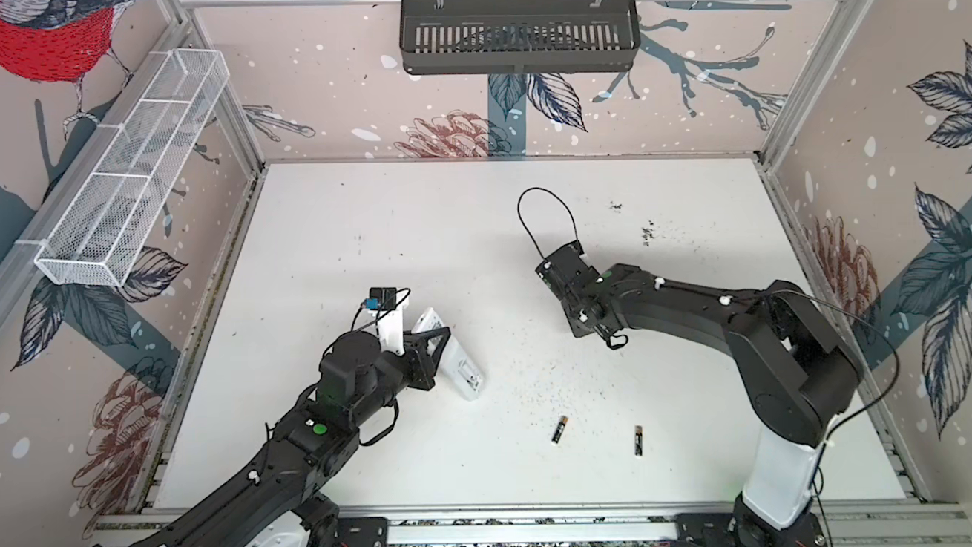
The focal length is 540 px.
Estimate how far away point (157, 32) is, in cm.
97.0
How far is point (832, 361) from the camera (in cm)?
51.0
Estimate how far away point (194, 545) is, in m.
0.468
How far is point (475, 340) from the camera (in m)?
0.951
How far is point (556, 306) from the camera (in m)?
0.998
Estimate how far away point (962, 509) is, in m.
0.773
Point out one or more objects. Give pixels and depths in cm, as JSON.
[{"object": "black hanging wire basket", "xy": [444, 34], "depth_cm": 97.9}, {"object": "aluminium mounting rail", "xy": [542, 544], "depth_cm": 75.9}, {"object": "white mesh wire tray", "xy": [137, 162], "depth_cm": 81.8}]
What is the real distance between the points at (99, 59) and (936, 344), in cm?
132.9
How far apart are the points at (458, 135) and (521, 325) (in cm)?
49.1
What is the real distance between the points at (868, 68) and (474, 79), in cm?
75.6
